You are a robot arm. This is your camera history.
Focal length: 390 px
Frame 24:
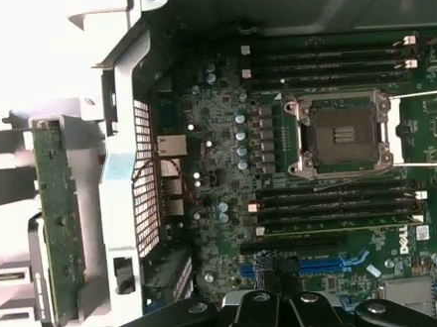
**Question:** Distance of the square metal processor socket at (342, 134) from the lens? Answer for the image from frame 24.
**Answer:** Around 34.2 centimetres.

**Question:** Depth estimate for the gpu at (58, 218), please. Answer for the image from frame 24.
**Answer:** Around 32.0 centimetres.

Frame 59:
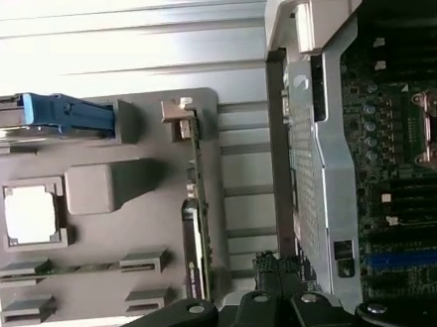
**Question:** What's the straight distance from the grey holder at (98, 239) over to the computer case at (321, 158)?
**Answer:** Around 25.2 centimetres.

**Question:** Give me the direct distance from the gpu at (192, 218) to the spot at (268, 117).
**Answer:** Around 12.8 centimetres.

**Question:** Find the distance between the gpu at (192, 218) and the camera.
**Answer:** Around 29.4 centimetres.

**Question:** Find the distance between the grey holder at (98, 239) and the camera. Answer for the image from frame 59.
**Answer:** Around 37.8 centimetres.

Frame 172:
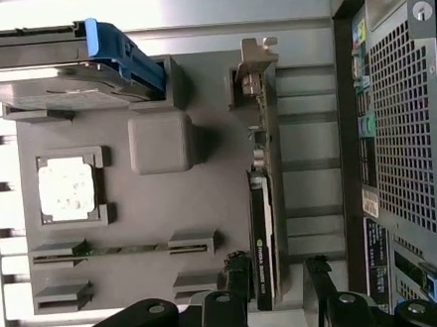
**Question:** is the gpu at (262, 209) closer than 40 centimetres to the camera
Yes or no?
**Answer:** Yes.

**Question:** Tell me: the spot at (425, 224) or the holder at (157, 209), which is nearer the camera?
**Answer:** The spot at (425, 224).

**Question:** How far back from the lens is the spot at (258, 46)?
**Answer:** Around 20.0 centimetres.

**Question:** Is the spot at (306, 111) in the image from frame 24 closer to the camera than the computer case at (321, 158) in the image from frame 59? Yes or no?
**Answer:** No.

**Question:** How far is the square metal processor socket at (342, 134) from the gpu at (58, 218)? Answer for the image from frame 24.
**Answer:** Around 24.6 centimetres.

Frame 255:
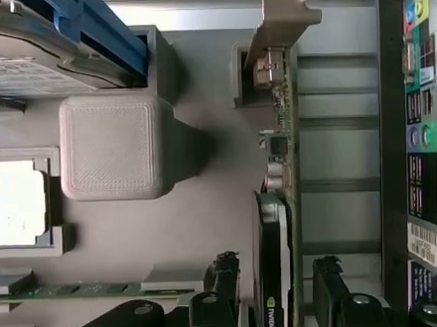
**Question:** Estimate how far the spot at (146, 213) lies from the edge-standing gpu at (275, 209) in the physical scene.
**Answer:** Around 10.6 centimetres.

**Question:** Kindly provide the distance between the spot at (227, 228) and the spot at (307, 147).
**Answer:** Around 7.2 centimetres.

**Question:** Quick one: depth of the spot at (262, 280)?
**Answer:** Around 16.9 centimetres.

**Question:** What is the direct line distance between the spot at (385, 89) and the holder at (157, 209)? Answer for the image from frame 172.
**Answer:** Around 20.1 centimetres.

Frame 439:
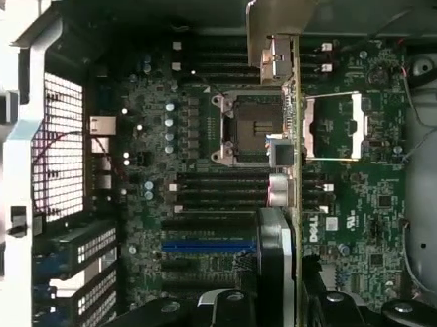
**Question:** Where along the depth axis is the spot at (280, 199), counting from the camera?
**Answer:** Around 15.1 centimetres.

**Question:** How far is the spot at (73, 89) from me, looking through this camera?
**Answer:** Around 34.7 centimetres.

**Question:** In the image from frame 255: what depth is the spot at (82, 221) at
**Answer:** Around 25.3 centimetres.

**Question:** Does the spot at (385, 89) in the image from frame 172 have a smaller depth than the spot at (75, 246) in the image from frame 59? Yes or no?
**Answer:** Yes.

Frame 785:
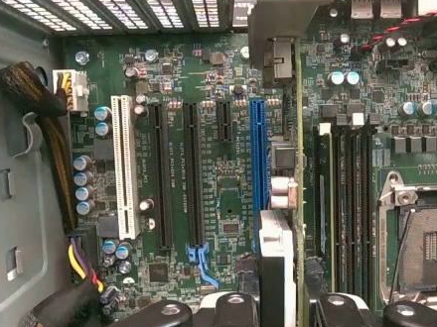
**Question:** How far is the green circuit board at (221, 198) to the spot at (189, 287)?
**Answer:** Around 6.2 centimetres.

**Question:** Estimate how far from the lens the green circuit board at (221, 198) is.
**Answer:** Around 25.1 centimetres.

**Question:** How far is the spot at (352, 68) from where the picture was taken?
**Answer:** Around 24.1 centimetres.

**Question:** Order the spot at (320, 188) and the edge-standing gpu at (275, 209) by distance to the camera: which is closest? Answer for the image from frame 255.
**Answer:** The edge-standing gpu at (275, 209).

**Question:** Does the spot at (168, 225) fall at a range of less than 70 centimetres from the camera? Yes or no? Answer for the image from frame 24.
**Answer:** Yes.

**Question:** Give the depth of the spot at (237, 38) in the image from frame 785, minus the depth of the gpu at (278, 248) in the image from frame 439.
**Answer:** 10.9 centimetres.

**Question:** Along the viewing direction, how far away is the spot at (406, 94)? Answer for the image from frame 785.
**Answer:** Around 24.1 centimetres.

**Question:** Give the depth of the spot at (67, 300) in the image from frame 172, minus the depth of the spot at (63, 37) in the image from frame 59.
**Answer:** -6.0 centimetres.

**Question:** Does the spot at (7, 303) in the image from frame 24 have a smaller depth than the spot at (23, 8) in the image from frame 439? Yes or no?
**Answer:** No.

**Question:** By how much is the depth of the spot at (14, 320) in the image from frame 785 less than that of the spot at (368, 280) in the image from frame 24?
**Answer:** 15.4 centimetres.

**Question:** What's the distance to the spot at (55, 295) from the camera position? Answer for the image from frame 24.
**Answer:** Around 30.7 centimetres.

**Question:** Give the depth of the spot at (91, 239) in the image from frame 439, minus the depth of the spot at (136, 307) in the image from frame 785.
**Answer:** 7.3 centimetres.

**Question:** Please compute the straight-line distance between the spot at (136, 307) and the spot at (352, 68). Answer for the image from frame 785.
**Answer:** Around 20.7 centimetres.

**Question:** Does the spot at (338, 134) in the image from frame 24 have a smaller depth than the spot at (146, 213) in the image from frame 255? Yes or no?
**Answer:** No.

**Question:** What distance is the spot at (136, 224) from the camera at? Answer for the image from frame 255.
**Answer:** Around 25.0 centimetres.

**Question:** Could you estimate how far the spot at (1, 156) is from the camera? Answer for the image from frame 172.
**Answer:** Around 34.9 centimetres.

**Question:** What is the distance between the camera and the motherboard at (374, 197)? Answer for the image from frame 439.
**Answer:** Around 38.0 centimetres.

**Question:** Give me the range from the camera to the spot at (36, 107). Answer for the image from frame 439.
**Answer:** Around 26.5 centimetres.

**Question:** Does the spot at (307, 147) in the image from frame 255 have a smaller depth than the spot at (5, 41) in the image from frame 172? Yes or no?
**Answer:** No.

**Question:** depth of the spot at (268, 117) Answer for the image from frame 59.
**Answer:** Around 36.5 centimetres.

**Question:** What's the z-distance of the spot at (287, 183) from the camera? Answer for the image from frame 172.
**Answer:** Around 32.8 centimetres.

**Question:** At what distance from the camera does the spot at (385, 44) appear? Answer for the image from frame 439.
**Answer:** Around 37.3 centimetres.

